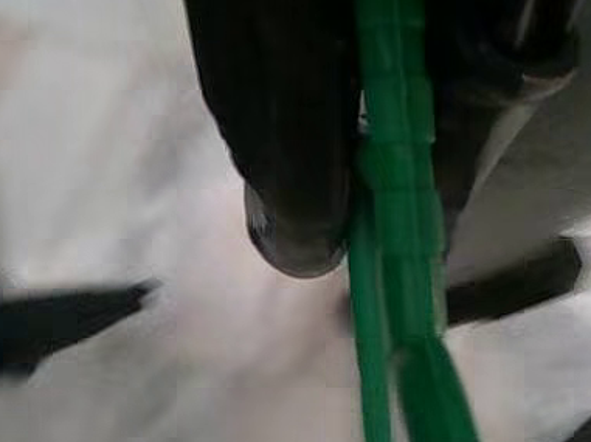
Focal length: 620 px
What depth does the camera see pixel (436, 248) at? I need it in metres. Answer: 0.061
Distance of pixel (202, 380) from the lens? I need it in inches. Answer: 24.3
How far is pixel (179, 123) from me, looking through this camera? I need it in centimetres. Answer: 67.5
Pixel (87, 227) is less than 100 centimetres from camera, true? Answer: Yes
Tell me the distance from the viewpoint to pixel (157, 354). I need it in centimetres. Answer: 62.7
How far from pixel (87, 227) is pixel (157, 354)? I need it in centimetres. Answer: 15.5
